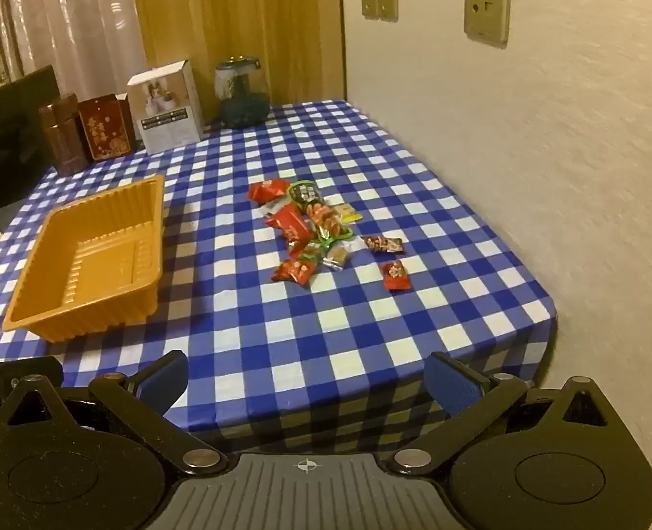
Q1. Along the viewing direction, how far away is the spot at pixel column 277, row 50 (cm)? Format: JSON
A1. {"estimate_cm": 79.9}

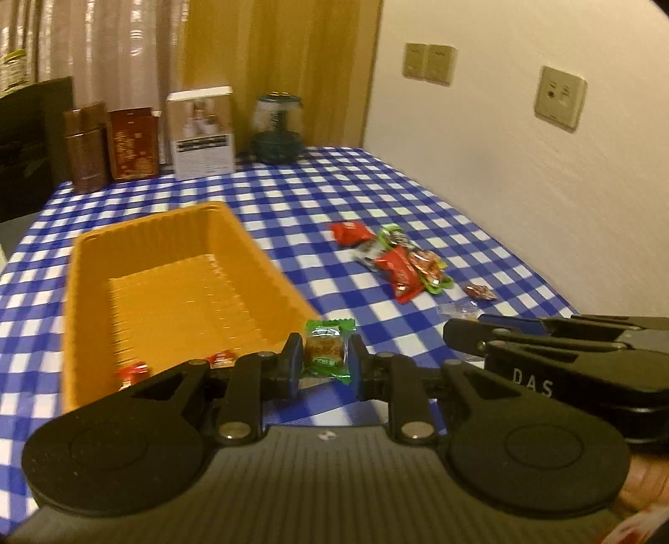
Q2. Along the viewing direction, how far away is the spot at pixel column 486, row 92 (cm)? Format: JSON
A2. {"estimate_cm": 46.1}

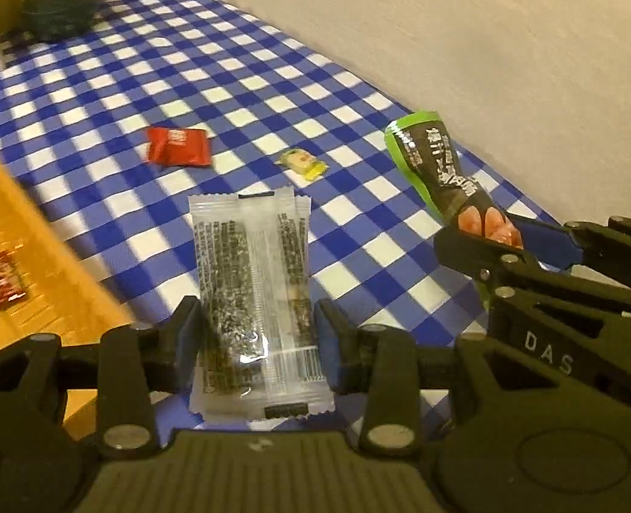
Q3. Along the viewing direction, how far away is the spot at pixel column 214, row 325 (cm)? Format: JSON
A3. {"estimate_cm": 14.8}

